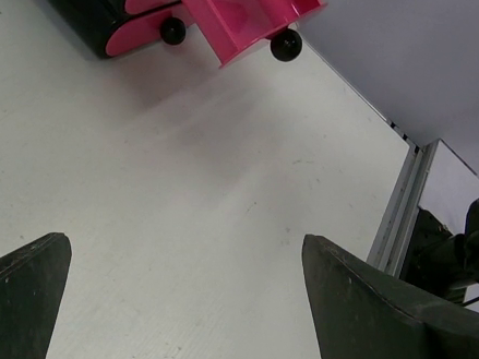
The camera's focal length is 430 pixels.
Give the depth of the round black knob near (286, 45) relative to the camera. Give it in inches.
About 16 in.

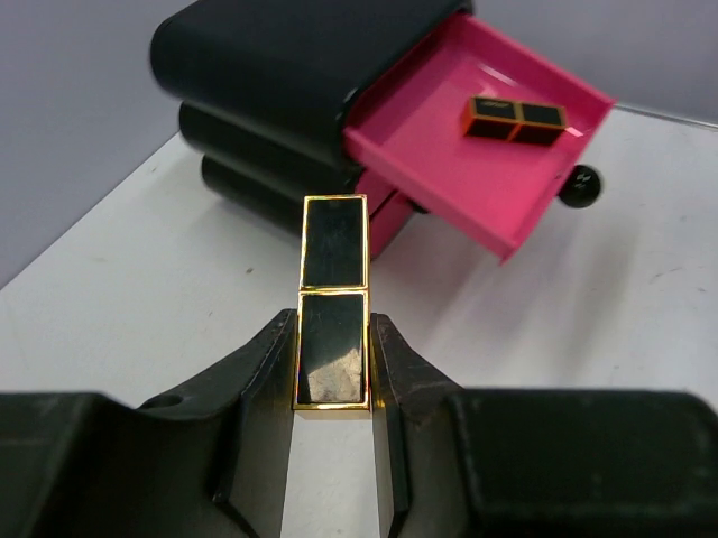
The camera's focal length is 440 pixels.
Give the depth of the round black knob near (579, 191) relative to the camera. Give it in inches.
About 12 in.

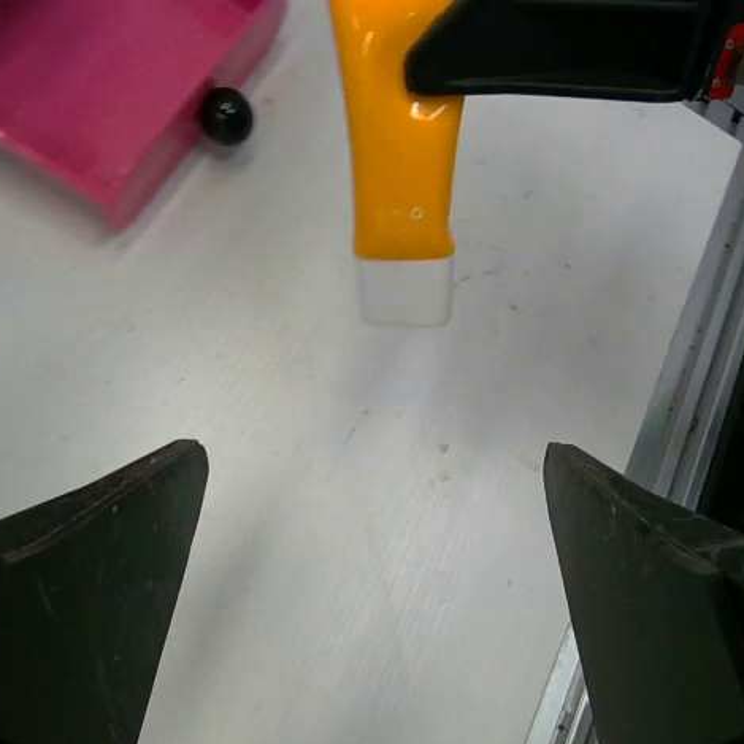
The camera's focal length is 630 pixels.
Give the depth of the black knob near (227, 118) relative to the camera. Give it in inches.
About 13 in.

